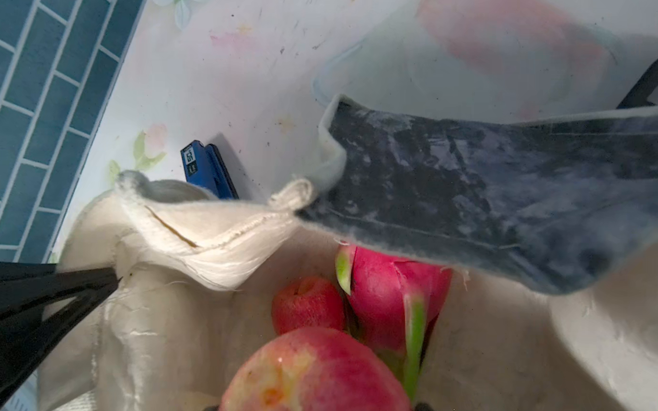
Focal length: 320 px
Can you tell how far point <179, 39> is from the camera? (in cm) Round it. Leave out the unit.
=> 45
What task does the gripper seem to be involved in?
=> It seems to be packing fruit into a cloth bag or taking it out.
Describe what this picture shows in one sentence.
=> An open pale fabric bag with a dark grey section along its rim holds a dragon fruit and other reddish fruit, with a blue object behind it on a white floral surface and a black gripper part at the left.
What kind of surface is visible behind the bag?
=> A pale surface with a floral pattern
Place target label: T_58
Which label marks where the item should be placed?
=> The item should be placed at T_58.
